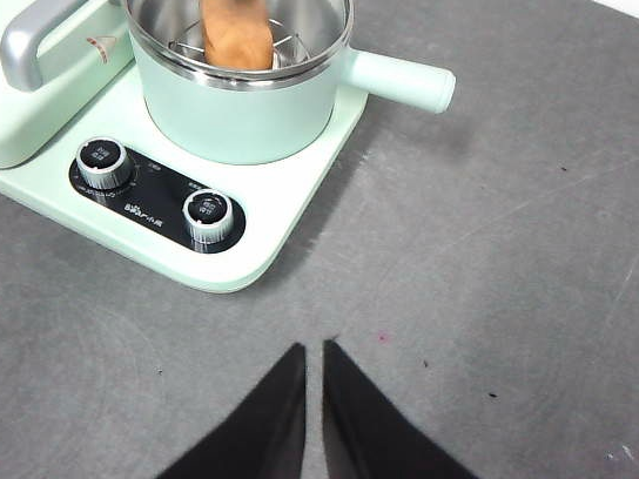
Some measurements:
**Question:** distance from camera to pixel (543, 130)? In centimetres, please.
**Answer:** 54.0

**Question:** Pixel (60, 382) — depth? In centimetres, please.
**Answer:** 36.2

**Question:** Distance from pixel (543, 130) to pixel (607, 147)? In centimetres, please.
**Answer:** 6.7

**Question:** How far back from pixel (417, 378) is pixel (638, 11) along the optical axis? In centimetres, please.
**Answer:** 25.8

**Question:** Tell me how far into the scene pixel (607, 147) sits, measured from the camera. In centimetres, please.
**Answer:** 54.0

